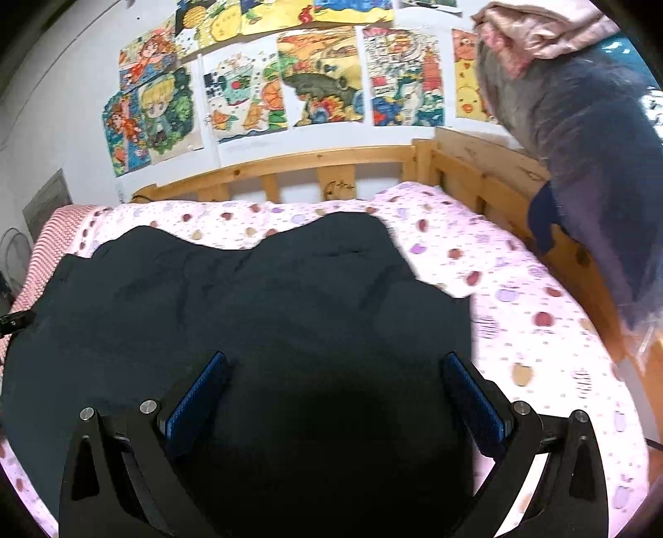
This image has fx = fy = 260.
Looking at this photo, what's the depth of the spot at [463, 288]?
Answer: 21.5 centimeters.
From where this photo was taken, how far away is the spot at [237, 119]?
Answer: 69.7 centimeters.
From the camera, how far is the spot at [402, 210]?
Answer: 33.8 centimeters.
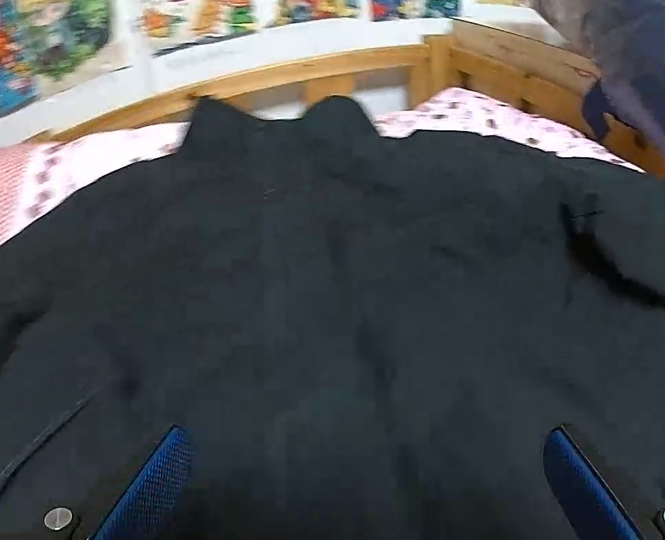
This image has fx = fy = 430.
Looking at this photo, what's the depth of the spot at [83, 167]?
Answer: 46.5 centimeters.
From where this photo was taken, how far away is the spot at [597, 501]?
Answer: 6.8 centimeters.
From the camera, how far is the spot at [337, 310]?
Answer: 26.5 centimeters.
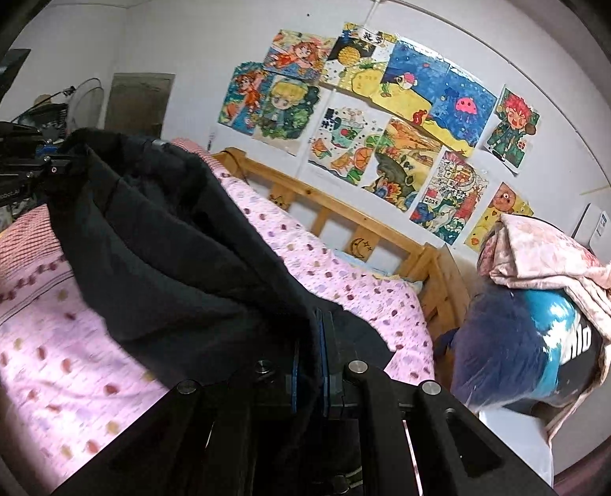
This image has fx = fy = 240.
Looking at this photo, what's the depth of the spot at [389, 115]?
Answer: 88.6 centimeters.
From where this photo was taken, how far away is the spot at [321, 271]?
Answer: 62.4 centimeters.
From the camera, how far is the spot at [300, 51]?
Answer: 85.9 centimeters.
